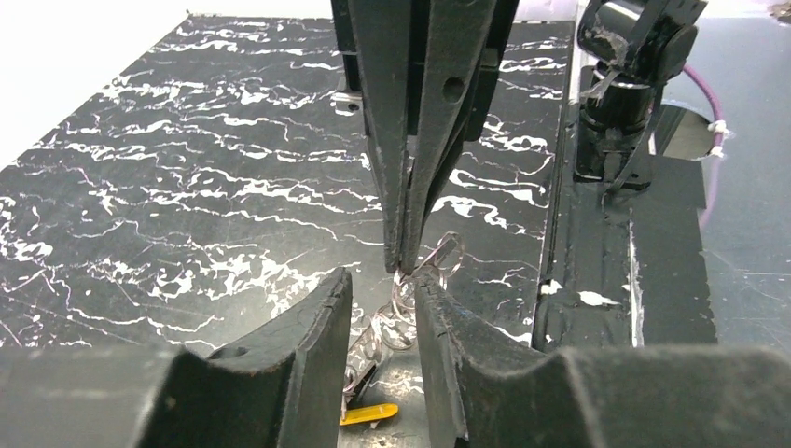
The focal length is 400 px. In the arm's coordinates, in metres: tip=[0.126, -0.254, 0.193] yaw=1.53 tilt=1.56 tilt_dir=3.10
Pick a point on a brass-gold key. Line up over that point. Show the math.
Brass-gold key: at (369, 414)
Where the gripper would land: (413, 410)
Gap right in the picture: about -0.031 m
Gap up in the picture: about -0.003 m
Picture right, in the arm's axes = (cos(yaw), sin(yaw)) = (cos(1.53), sin(1.53)) = (0.041, 0.999)
Picture up, in the arm's axes = (-sin(yaw), cos(yaw)) = (-0.999, 0.041)
Move = gap right * picture right + gap up * picture up = -0.031 * (0.041, 0.999) + (-0.003) * (-0.999, 0.041) = (0.002, -0.031) m
New position = tip + move = (0.126, -0.254) + (0.002, -0.031) = (0.128, -0.285) m
Distance to move = sqrt(0.002^2 + (-0.031)^2) = 0.031 m
Lined up already (within 0.02 m)? 0.031 >= 0.02, so no
